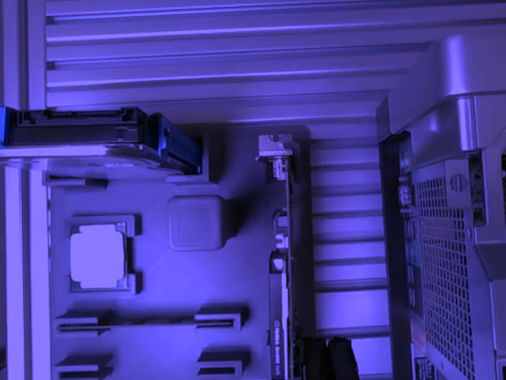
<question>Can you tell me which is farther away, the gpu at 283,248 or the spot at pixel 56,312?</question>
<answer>The spot at pixel 56,312 sits farther back.</answer>
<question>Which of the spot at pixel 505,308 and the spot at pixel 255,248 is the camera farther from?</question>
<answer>The spot at pixel 255,248, by depth.</answer>
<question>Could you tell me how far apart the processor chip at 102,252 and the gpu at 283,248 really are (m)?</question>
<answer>I'd say 0.157 m.</answer>
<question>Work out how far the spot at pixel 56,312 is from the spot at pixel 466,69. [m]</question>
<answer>Roughly 0.357 m in a straight line.</answer>
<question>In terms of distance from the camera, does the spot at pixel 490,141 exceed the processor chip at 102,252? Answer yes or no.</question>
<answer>No</answer>
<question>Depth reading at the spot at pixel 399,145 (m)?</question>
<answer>Around 0.351 m.</answer>
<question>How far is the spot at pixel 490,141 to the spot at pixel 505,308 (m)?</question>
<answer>0.079 m</answer>
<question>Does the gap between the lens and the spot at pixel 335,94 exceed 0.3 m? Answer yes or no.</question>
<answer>Yes</answer>
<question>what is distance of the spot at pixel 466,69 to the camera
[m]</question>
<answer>Somewhere near 0.205 m.</answer>
